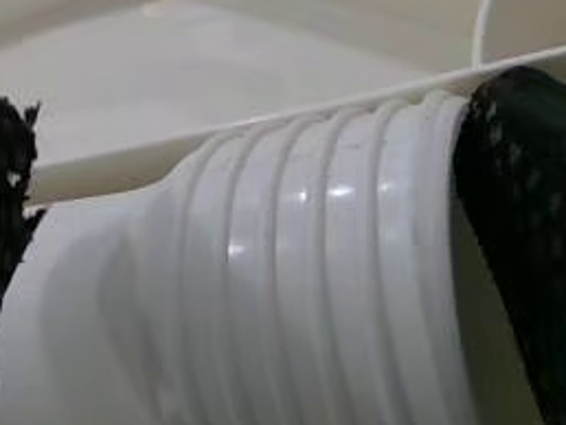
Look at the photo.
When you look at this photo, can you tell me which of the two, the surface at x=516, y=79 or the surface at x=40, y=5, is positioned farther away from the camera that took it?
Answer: surface at x=40, y=5
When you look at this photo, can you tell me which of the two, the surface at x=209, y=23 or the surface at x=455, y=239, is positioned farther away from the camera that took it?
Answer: surface at x=209, y=23
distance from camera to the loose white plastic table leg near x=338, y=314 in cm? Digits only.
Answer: 8.6
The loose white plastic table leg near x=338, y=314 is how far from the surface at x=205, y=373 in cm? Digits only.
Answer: 1.7
